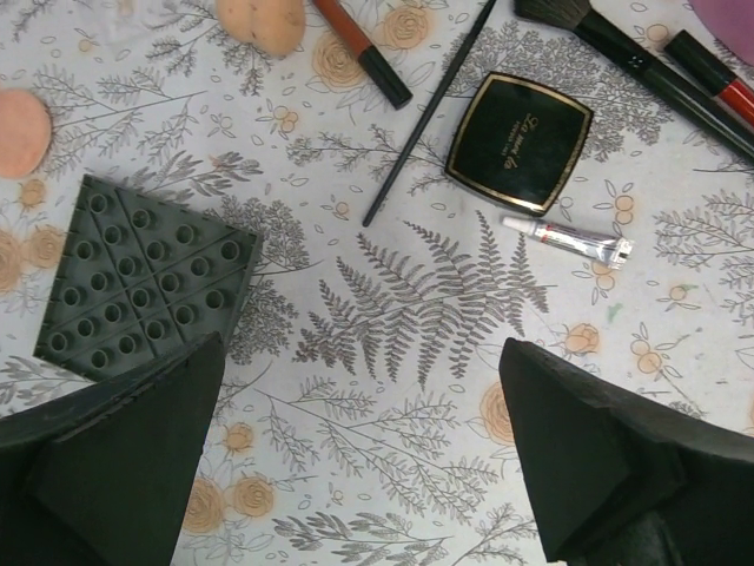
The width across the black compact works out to 6.4 centimeters.
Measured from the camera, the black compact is 27.5 centimeters away.
